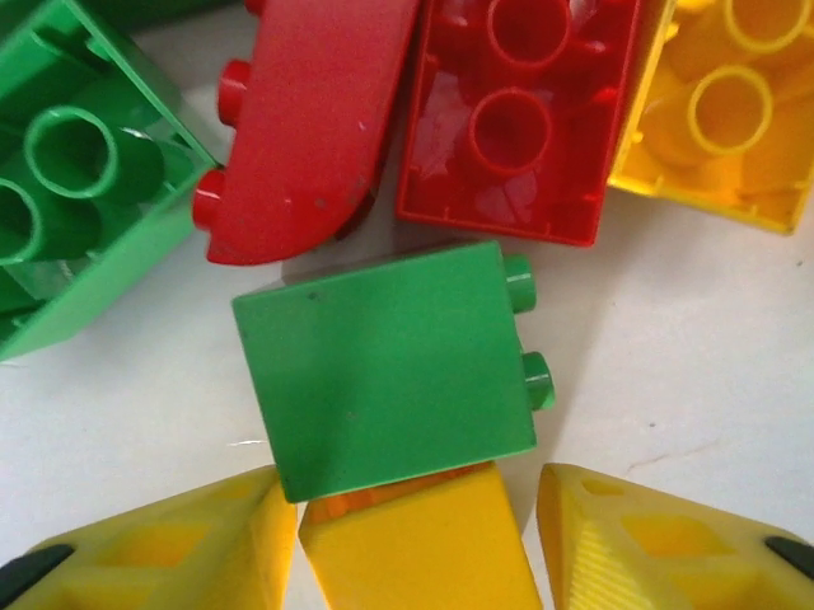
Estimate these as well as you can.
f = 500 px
> open gripper how much for the green lego at pixel x=391, y=374?
I'd put it at 0.037 m.
> how far away is the green lego at pixel x=391, y=374 from the camera in this shot
Estimated at 0.070 m.
